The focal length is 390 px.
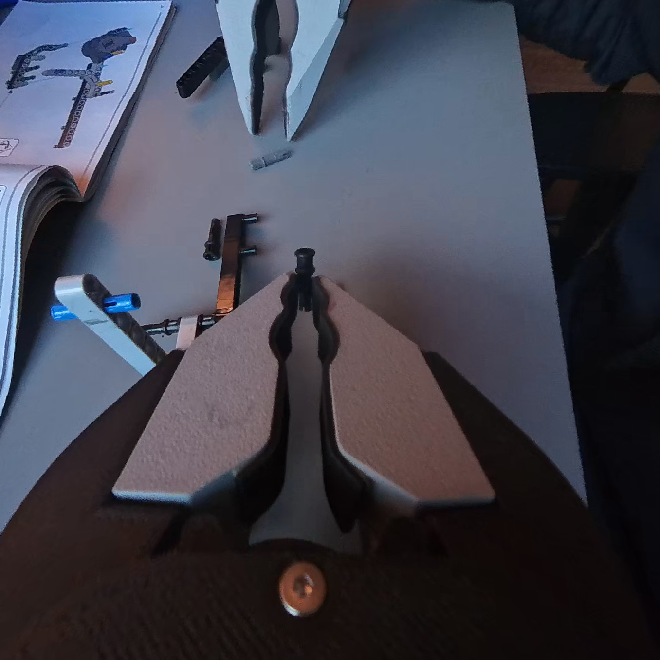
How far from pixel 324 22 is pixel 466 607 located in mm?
237

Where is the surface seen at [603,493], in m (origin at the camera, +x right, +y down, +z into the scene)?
(0.124, 0.074, 0.193)

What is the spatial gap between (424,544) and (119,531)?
0.046m

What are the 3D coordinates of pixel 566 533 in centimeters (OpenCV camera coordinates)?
(3.5, 3.1, 6.3)

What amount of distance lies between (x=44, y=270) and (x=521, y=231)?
0.250 metres

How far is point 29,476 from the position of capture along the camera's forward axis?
15.6cm

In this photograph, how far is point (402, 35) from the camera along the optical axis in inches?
10.83

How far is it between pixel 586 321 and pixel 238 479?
0.791 feet

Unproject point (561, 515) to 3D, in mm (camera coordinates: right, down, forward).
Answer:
(36, 29, 66)

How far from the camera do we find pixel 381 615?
49mm

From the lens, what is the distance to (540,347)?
0.185 m

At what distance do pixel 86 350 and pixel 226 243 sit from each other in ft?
0.272

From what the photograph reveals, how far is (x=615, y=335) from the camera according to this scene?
21.6cm

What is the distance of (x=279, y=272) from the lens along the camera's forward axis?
0.197 meters

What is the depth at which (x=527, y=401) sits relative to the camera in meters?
0.175

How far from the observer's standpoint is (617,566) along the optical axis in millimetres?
60

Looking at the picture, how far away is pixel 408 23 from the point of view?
28.1 centimetres
